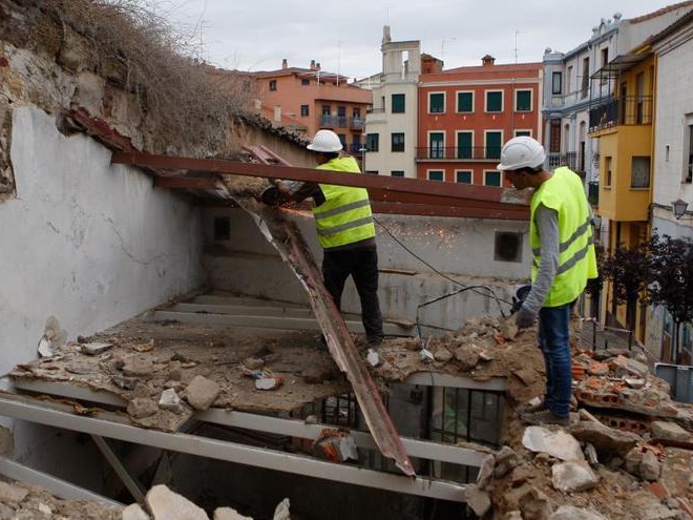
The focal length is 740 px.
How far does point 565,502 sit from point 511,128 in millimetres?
38675

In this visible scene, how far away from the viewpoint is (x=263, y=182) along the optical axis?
23.6 feet

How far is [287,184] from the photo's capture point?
6.10 meters

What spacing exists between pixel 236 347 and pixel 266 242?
80.1 inches

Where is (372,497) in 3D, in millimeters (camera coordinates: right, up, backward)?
(256, -2375, -7383)

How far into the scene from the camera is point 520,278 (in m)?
6.72

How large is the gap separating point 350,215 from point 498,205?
1323 mm

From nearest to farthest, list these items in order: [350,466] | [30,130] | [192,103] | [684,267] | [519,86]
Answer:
[350,466]
[30,130]
[192,103]
[684,267]
[519,86]

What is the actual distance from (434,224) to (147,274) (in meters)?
2.76

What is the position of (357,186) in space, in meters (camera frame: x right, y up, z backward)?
(0.08, 0.54, -5.43)

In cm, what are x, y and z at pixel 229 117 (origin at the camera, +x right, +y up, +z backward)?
(-158, 192, -987)

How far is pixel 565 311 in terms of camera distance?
450 cm

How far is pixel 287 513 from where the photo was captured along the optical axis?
3.82 metres

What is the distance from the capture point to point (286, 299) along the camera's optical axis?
7.75m

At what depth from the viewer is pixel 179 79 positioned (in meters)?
7.45

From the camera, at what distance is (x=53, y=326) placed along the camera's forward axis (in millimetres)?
5561

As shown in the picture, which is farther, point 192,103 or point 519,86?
point 519,86

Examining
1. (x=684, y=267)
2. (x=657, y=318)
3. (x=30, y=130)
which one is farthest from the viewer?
(x=657, y=318)

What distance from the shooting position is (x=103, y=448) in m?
5.12

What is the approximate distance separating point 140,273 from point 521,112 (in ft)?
119

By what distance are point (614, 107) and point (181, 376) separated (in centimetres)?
2142

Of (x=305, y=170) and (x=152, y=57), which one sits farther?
(x=152, y=57)
